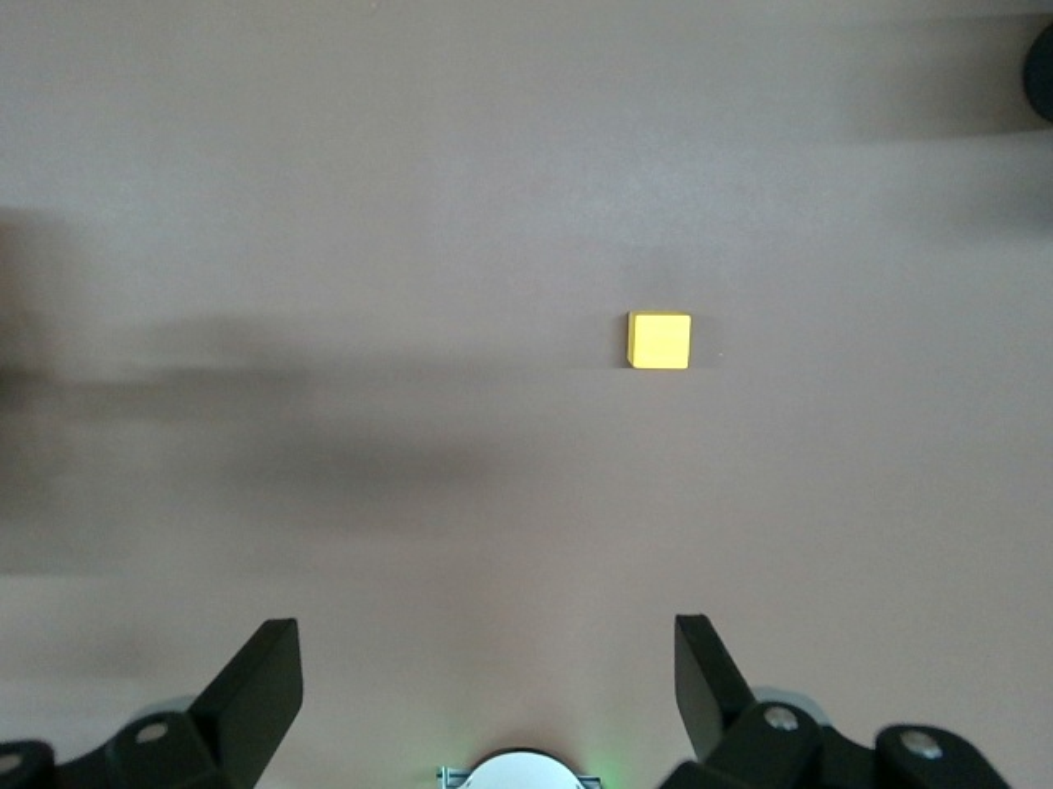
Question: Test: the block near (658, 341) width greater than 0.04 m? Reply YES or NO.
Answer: YES

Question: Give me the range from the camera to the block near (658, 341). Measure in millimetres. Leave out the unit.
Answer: 578

